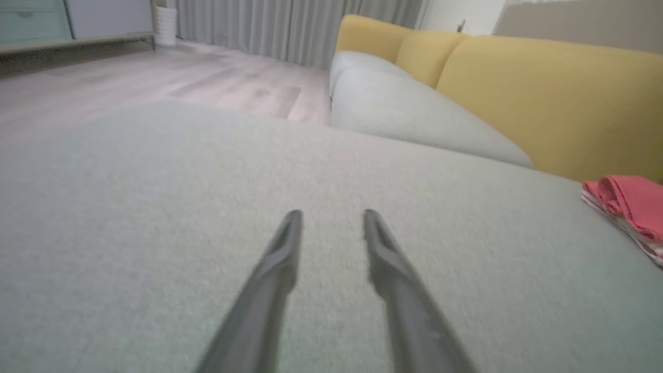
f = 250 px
[request] Depth reading at the spot at (x=123, y=240)?
[reply] 18.4 centimetres
[request] Depth reading at the spot at (x=530, y=333)?
[reply] 19.0 centimetres
[request] Depth reading at the spot at (x=251, y=15)?
[reply] 312.2 centimetres
